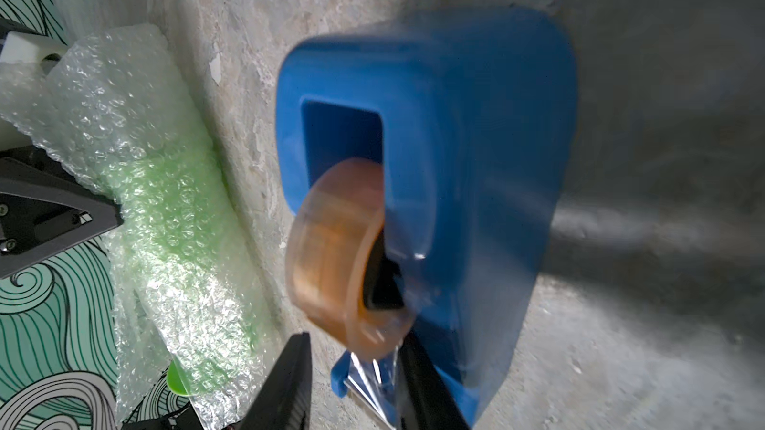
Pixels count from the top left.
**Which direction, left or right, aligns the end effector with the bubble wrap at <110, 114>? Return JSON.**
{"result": "left"}

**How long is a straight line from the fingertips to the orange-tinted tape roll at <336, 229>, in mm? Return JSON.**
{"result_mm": 49}

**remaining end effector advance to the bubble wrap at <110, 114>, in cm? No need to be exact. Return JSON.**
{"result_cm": 13}

